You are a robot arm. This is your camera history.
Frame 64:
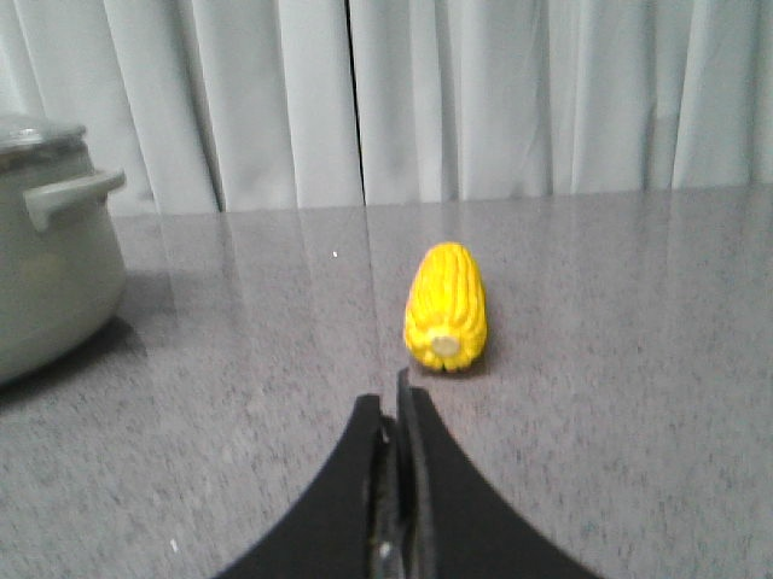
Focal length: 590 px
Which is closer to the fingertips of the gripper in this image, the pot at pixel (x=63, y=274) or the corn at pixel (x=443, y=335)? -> The corn.
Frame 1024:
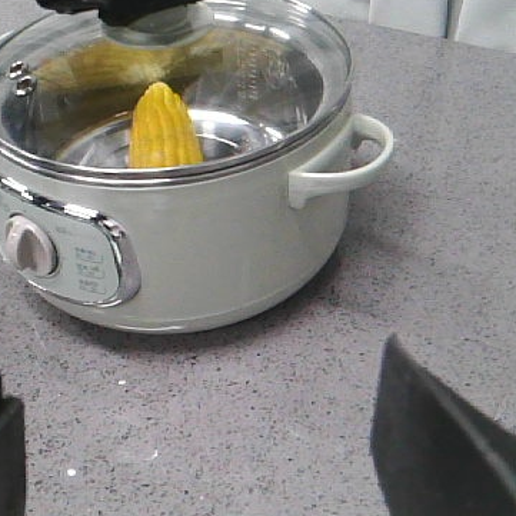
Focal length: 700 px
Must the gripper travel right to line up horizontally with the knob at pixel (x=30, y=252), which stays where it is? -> No.
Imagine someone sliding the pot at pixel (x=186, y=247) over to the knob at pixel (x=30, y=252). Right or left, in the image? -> Left.
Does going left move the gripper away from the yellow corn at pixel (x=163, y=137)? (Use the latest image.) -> No.
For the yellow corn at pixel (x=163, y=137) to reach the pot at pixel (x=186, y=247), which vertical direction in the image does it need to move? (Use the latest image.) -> Down.
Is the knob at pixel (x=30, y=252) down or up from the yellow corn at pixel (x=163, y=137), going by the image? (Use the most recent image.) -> Down.
